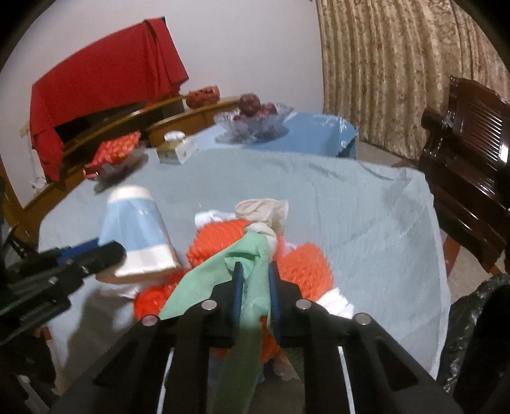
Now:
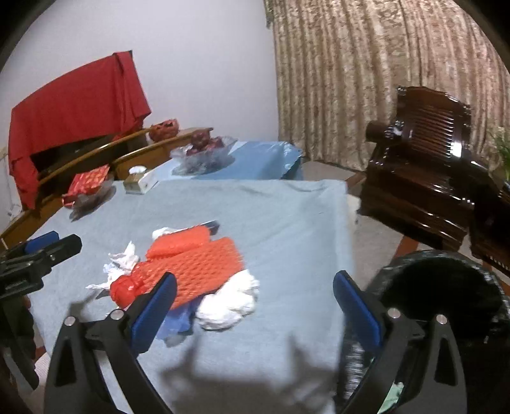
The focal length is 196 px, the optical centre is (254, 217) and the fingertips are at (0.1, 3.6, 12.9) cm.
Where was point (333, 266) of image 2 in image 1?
[435, 289]
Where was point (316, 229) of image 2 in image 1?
[408, 232]
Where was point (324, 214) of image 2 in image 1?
[414, 213]
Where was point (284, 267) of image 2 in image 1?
[378, 281]
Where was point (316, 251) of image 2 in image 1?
[413, 264]
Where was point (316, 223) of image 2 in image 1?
[408, 224]
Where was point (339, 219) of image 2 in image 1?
[434, 223]
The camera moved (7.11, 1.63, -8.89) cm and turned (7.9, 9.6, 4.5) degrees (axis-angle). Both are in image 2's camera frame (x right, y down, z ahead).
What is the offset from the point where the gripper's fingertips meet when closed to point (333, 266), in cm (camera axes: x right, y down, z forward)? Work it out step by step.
In image 1: (435, 289)
Lens distortion: too large to triangulate
Depth ~ 24.1 cm
Right of the camera ~ 10.5 cm
Down from the camera ~ 6.6 cm
Offset = (right, down, depth) - fingertips = (10.5, 6.6, 24.1) - (0.1, 3.6, 12.9) = (10.4, 3.0, 11.2) cm
Between the fingers? no
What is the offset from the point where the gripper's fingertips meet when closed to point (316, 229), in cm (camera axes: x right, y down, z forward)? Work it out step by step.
In image 1: (408, 232)
Lens distortion: too large to triangulate
Depth ~ 32.7 cm
Right of the camera ~ 10.6 cm
Down from the camera ~ 2.1 cm
Offset = (right, down, depth) - fingertips = (10.6, 2.1, 32.7) - (0.1, 3.6, 12.9) = (10.5, -1.5, 19.8) cm
Between the fingers? no
